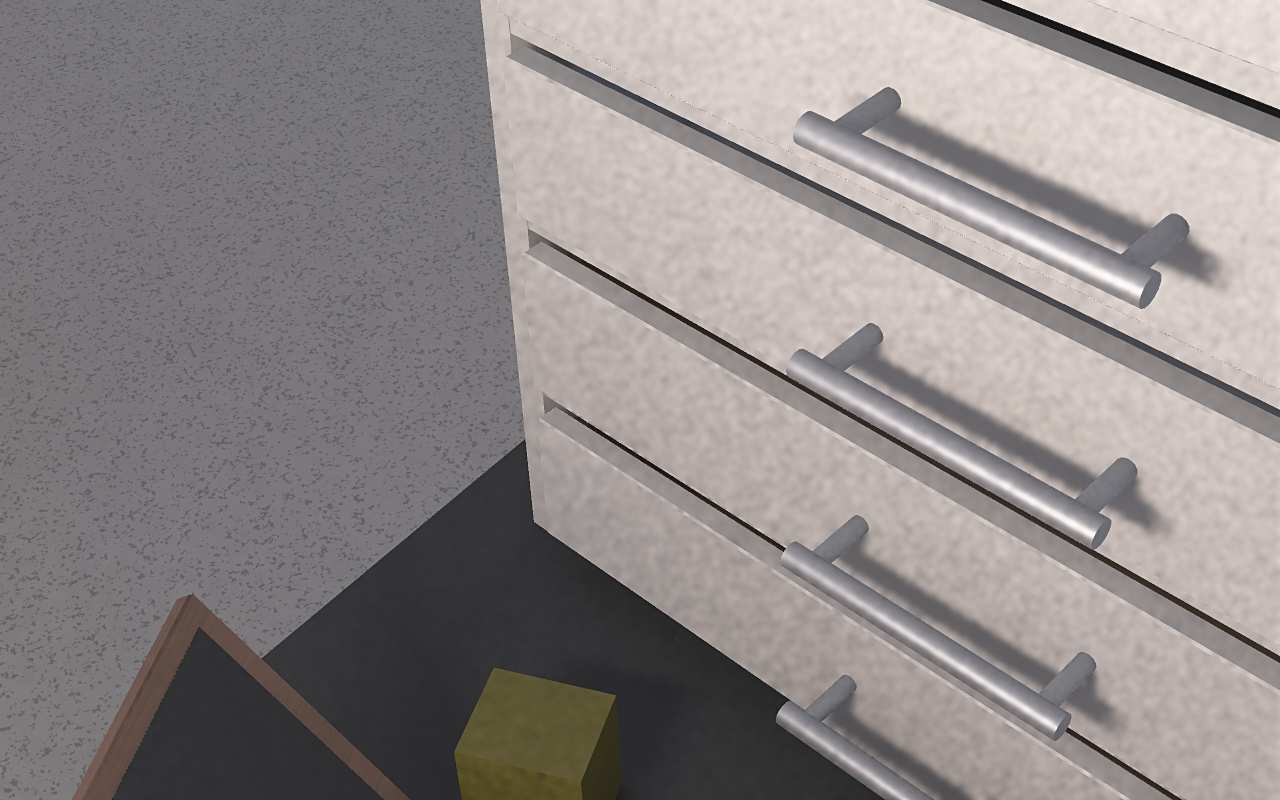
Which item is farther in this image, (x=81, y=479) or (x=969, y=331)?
(x=81, y=479)

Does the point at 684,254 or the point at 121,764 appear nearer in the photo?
the point at 121,764

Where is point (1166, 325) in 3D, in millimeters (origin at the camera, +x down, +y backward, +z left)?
(-22, -528, -154)

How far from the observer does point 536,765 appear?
0.717 metres

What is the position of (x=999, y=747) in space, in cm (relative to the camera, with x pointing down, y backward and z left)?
(13.5, -69.7, -13.9)

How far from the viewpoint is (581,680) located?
0.826 meters

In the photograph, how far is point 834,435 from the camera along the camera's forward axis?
670mm

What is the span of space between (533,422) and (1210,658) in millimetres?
361

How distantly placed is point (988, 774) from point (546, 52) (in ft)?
1.108

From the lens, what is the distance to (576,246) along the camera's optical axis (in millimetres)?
726

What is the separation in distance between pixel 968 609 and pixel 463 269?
6.150ft

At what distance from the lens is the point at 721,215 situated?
649mm

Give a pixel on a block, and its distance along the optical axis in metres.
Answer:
[539,742], 0.726 metres

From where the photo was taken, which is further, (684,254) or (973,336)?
(684,254)

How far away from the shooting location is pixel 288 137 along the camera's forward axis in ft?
9.006

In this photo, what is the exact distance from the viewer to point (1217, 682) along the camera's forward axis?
23.27 inches

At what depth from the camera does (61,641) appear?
6.581 feet

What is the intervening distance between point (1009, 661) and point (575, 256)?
0.836 ft
